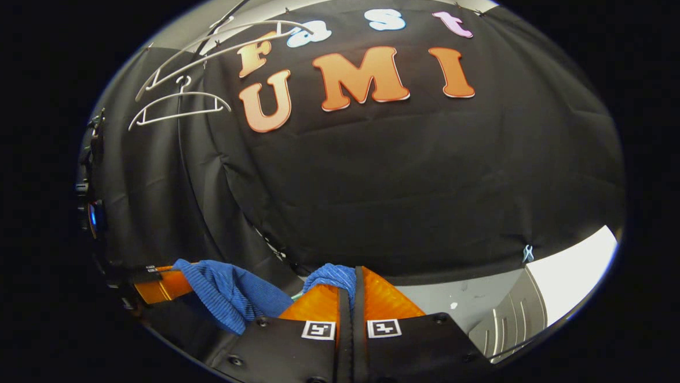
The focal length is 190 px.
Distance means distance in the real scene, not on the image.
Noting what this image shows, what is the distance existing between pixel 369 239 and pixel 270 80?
103.8 cm

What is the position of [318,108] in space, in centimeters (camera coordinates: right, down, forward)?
(-9.4, -40.2, 72.2)

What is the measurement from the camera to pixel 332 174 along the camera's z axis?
0.824 metres

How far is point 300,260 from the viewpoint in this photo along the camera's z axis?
107.3cm

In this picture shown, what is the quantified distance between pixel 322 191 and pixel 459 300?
3.667 feet

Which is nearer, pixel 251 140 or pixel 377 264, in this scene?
pixel 251 140

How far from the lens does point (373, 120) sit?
27.44 inches

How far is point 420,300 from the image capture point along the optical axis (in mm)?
907

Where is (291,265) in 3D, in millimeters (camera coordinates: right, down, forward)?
(-322, 543, 1089)

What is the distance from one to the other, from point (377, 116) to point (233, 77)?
86.5cm

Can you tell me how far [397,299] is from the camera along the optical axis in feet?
0.299

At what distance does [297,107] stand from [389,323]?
0.863 meters

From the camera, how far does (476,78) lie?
1.637 feet

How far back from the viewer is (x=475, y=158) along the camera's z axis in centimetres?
64.3

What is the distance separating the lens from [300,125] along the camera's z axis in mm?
768

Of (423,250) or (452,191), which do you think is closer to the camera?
(452,191)
